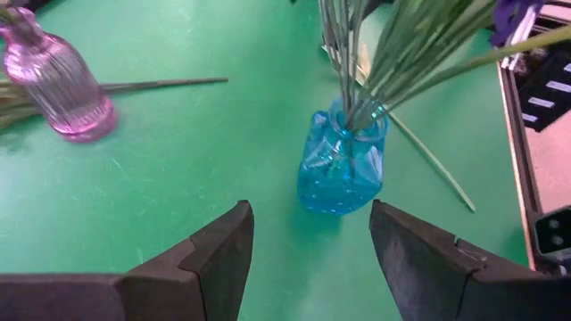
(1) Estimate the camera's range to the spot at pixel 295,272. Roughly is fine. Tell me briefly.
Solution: I'd say 0.27 metres.
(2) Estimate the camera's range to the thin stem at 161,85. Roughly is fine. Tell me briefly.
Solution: I'd say 0.38 metres.
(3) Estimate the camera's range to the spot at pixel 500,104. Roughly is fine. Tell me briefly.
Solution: I'd say 0.42 metres.
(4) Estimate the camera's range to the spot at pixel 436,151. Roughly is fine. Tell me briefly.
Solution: I'd say 0.36 metres.
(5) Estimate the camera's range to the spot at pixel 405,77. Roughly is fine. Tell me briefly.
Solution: I'd say 0.13 metres.
